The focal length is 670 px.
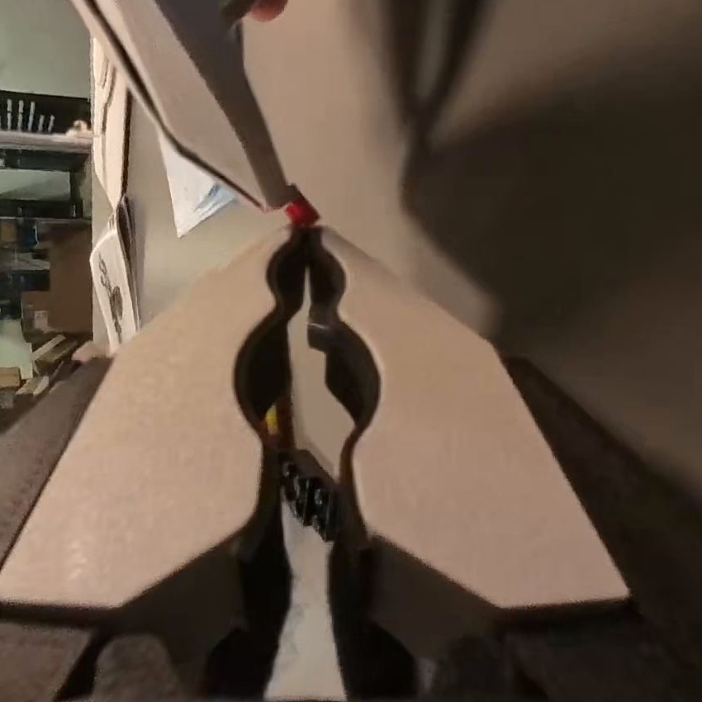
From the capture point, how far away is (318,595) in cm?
20.2

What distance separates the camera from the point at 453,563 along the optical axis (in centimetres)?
7.1

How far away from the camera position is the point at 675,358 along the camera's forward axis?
0.308 ft

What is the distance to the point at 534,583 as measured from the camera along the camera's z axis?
0.070 meters

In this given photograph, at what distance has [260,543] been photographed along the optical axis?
73 millimetres

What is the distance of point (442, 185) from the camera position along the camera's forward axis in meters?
0.137

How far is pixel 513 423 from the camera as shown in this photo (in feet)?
0.287

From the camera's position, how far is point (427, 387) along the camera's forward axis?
9.2 cm
